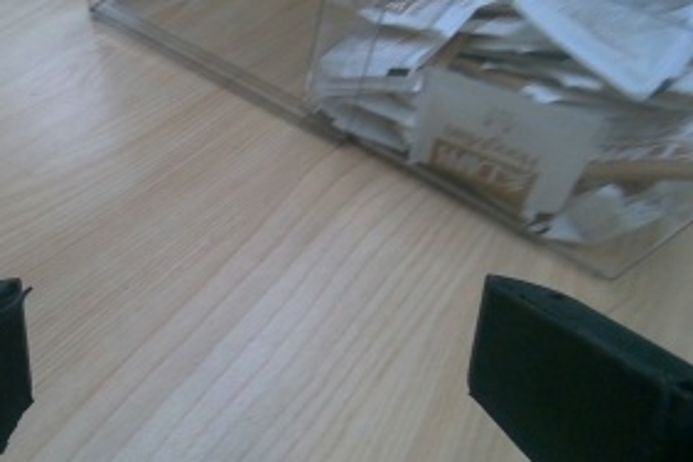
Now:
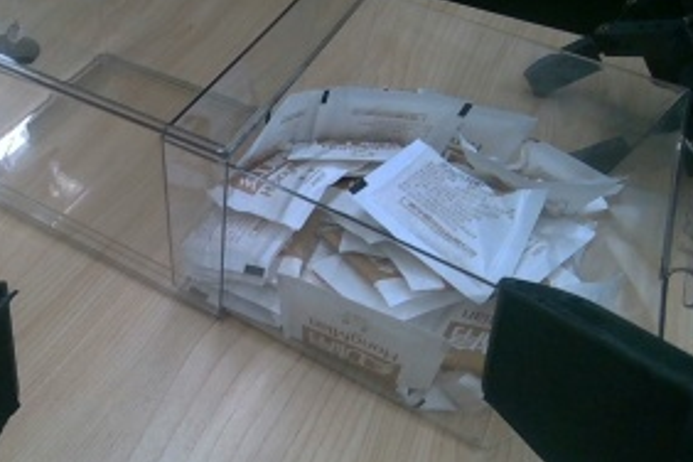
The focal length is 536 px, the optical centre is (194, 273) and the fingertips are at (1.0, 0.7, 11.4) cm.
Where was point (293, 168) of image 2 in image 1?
out of view
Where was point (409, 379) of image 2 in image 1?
[539, 199]
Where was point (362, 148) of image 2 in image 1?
out of view
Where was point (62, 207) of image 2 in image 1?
[198, 40]
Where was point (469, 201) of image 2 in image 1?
[634, 18]
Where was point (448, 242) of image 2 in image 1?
[609, 47]
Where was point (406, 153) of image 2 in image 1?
out of view
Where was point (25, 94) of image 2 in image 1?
out of view
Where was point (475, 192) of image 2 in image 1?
[641, 12]
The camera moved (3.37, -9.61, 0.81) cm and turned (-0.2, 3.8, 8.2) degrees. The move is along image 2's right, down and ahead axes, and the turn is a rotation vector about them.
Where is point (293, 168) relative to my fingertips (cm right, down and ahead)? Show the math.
Same point in image 1: out of view, so can't triangulate
Estimated depth ≈ 24.8 cm
Right of the camera = (x − centre x) × depth ÷ focal length = (293 − 194) × 24.8 ÷ 536 = 4.6 cm
Down from the camera = (y − centre y) × depth ÷ focal length = (168 − 273) × 24.8 ÷ 536 = -4.9 cm
Offset = (right, down, depth) − fingertips = (4.6, -4.9, 24.8) − (1.0, 0.7, 11.4) = (3.6, -5.6, 13.4) cm
Would the fingertips close on that exact spot? no
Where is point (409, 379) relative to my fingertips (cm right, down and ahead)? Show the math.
Same point in image 1: (539, 199)
Lens distortion: small
Without the rotation = (539, 199) rotated by (0.2, -3.8, -8.2) degrees = (478, 156)
Disparity in y = 156 − 379 = -223 px
Pixels from centre = 156 − 273 = -117 px
Depth = (focal length × move down − pixels from centre × move ahead) ÷ disparity = (536 × (-9.61) − (-117) × 0.81) ÷ (-223) = (-5150.96 − (-94.77)) ÷ (-223) = -5056.19 ÷ (-223) = 22.7 cm
Right of the camera = (x − centre x) × depth ÷ focal length = (409 − 194) × 22.7 ÷ 536 = 9.1 cm
Down from the camera = (y − centre y) × depth ÷ focal length = (379 − 273) × 22.7 ÷ 536 = 4.5 cm
Offset = (right, down, depth) − fingertips = (9.1, 4.5, 22.7) − (1.0, 0.7, 11.4) = (8.1, 3.8, 11.3) cm
Would the fingertips close on that exact spot? no
